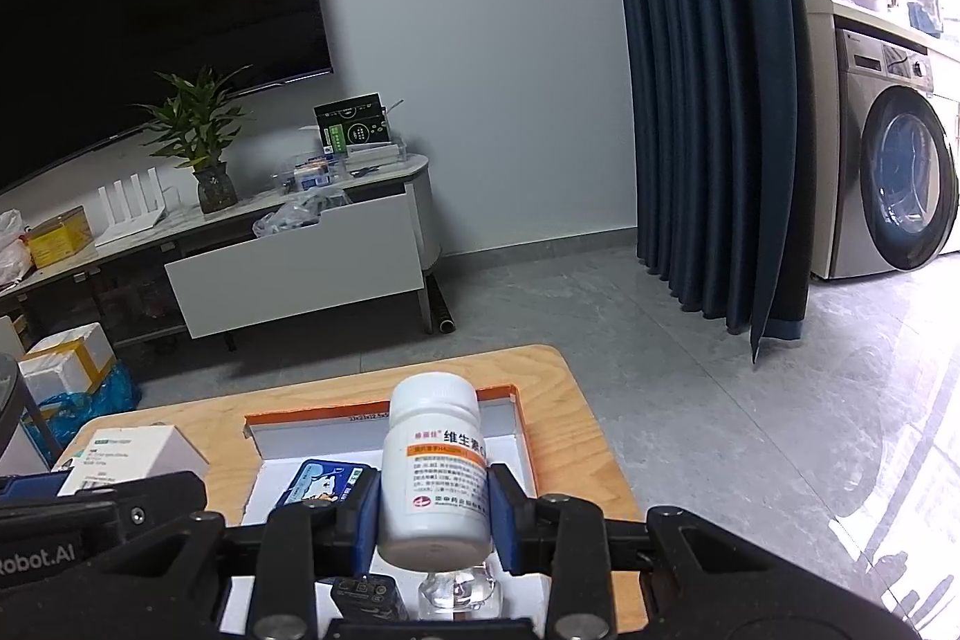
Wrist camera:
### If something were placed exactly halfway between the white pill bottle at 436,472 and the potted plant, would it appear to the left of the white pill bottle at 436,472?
yes

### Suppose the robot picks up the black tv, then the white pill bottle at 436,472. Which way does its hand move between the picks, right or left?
right

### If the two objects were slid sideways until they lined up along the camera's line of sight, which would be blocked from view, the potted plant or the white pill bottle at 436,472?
the potted plant

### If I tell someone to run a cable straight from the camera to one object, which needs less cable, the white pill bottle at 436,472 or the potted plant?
the white pill bottle

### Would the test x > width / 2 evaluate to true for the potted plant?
no

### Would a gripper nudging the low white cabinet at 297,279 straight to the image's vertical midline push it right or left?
right

